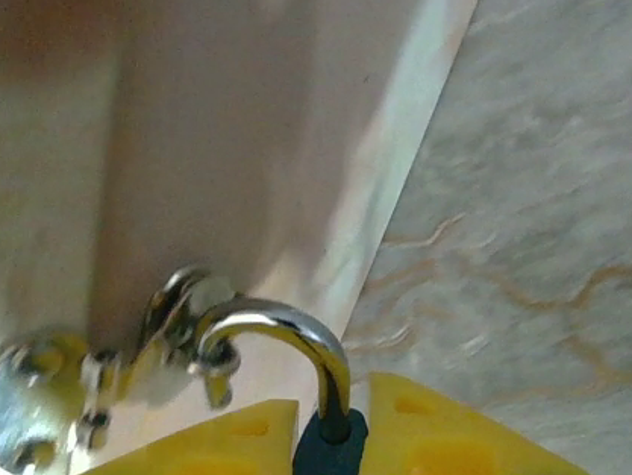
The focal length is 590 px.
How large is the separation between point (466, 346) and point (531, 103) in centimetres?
4.9

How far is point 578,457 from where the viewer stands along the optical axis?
10.9 centimetres

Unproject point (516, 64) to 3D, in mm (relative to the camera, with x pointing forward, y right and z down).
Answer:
(98, 34, -29)

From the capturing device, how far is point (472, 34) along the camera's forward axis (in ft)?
0.33

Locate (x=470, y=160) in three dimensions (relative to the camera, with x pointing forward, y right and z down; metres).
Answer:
(0.108, 0.028, -0.014)

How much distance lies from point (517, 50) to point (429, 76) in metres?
0.02

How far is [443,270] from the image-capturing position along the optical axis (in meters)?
0.12

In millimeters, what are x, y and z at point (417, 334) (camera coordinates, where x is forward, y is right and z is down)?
(126, 21, 20)

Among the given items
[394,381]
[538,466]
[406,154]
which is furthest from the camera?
[406,154]

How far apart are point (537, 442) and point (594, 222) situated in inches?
1.75

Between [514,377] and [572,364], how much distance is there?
0.01m

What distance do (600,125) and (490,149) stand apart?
0.063 feet

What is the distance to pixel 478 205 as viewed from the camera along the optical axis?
0.11 meters

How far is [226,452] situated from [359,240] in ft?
0.19

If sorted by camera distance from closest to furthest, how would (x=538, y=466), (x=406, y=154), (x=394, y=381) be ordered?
(x=538, y=466) → (x=394, y=381) → (x=406, y=154)

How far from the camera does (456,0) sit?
99mm

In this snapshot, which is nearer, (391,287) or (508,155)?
(508,155)

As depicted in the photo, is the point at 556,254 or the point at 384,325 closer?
the point at 556,254

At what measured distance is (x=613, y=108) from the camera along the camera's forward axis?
90 mm

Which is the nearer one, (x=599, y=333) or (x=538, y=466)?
(x=538, y=466)

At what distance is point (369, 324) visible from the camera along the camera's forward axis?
134mm

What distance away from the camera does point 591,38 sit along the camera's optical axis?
0.09 m

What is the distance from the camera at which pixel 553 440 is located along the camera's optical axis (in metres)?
0.11
